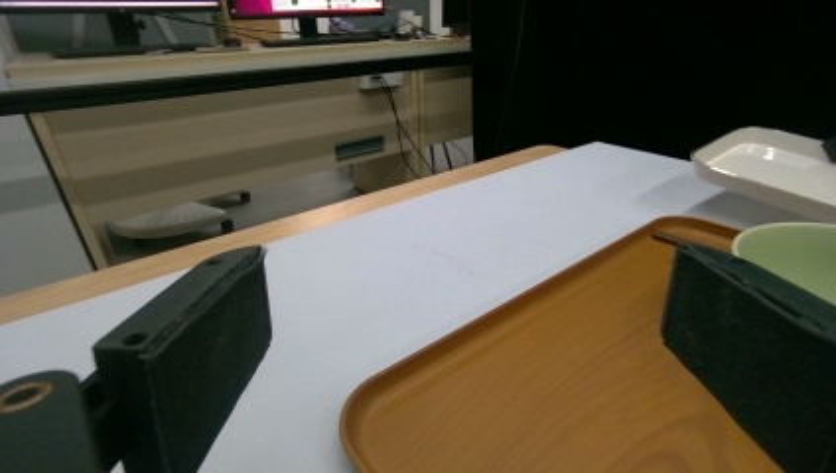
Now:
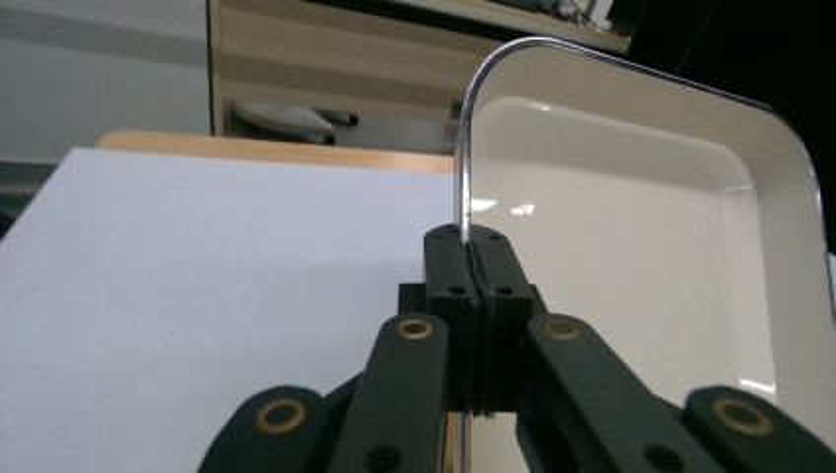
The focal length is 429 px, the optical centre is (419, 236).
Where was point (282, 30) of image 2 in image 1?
[133, 136]
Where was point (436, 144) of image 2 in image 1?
[336, 190]
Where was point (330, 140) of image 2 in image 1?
[228, 226]
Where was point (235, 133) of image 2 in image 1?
[123, 255]
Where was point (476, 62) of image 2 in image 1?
[344, 101]
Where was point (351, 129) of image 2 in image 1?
[245, 206]
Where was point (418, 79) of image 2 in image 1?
[292, 136]
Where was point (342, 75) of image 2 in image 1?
[213, 159]
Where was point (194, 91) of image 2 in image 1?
[54, 230]
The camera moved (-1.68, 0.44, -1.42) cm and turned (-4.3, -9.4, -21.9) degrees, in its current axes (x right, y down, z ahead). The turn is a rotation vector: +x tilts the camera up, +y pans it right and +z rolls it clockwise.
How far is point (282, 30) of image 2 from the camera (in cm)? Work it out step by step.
Match in image 1: (133, 136)
Lens distortion: small
Without the rotation = (133, 136) rotated by (4.3, 9.4, 21.9) degrees = (276, 29)
Shift in x = 276 - 282 = -6 px, too small to triangulate
Estimated depth ≈ 123.0 cm
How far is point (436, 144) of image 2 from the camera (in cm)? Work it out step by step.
Match in image 1: (336, 190)
Lens distortion: small
Without the rotation = (336, 190) rotated by (4.3, 9.4, 21.9) degrees = (434, 144)
Shift in x = 434 - 436 = -2 px, too small to triangulate
Estimated depth ≈ 224.8 cm
